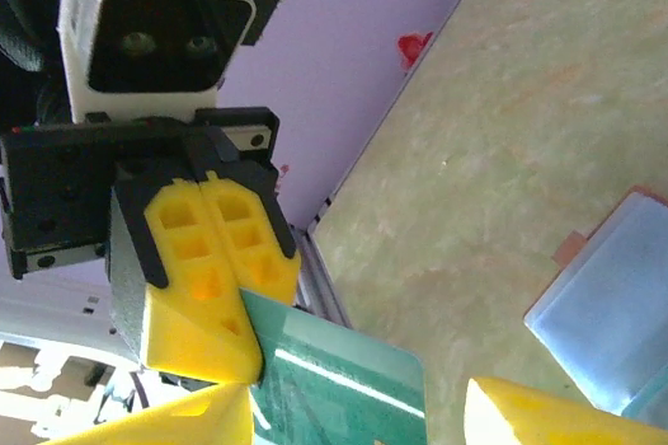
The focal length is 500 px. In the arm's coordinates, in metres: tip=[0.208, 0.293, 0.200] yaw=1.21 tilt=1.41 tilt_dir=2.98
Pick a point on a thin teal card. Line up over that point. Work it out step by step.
Thin teal card: at (334, 399)
Where the gripper would land: (403, 420)
Gap right in the image ≈ -0.021 m
Gap up in the image ≈ 0.012 m
Image right, in the arm's axes = (cos(yaw), sin(yaw)) = (cos(1.21), sin(1.21)) = (0.353, 0.936)
Image up, in the arm's axes = (-sin(yaw), cos(yaw)) = (-0.936, 0.353)
Move = gap right × image right + gap up × image up = -0.021 × (0.353, 0.936) + 0.012 × (-0.936, 0.353) = (-0.019, -0.015) m
New position = tip + move = (0.208, 0.293) + (-0.019, -0.015) = (0.189, 0.278) m
Length of the move = √((-0.019)² + (-0.015)²) = 0.024 m
Lined up before the move (within 0.02 m)? 0.024 ≥ 0.02, so no
